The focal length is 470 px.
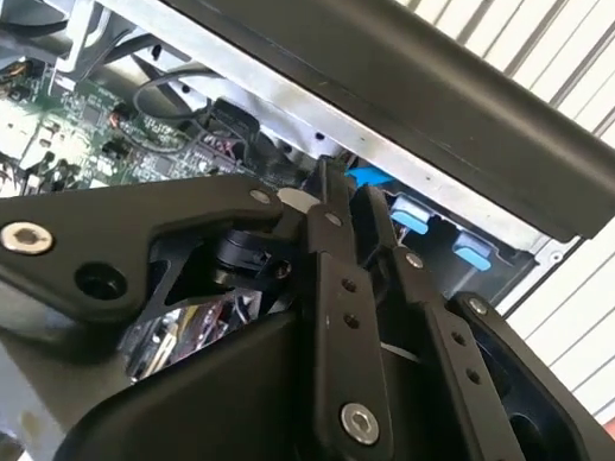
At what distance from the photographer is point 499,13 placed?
279 mm

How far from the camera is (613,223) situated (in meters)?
0.340

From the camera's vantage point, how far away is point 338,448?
0.062 meters

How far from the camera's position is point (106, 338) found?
0.068 metres

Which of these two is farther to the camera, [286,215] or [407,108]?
[407,108]

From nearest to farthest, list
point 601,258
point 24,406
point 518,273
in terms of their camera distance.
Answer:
1. point 24,406
2. point 518,273
3. point 601,258

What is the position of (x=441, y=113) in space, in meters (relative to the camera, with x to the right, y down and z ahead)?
(0.046, -0.040, 0.157)

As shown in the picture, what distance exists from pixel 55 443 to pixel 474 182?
14.7cm

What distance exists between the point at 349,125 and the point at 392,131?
0.59 inches

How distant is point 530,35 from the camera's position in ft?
0.927

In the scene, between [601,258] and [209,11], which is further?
[601,258]

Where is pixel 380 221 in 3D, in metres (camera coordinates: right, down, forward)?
(0.023, -0.003, 0.146)

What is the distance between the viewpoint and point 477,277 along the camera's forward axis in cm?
22.4

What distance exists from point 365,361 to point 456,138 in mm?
107

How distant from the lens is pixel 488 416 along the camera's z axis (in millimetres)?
78

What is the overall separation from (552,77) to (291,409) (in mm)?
301

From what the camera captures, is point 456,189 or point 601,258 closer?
point 456,189

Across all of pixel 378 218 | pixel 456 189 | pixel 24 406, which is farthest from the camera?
pixel 456 189

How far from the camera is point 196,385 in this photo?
0.228 ft

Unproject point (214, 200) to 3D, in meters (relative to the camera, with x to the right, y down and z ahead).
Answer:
(-0.021, -0.007, 0.106)

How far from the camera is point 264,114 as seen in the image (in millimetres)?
237

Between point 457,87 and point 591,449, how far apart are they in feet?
0.370

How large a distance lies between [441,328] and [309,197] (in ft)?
0.187
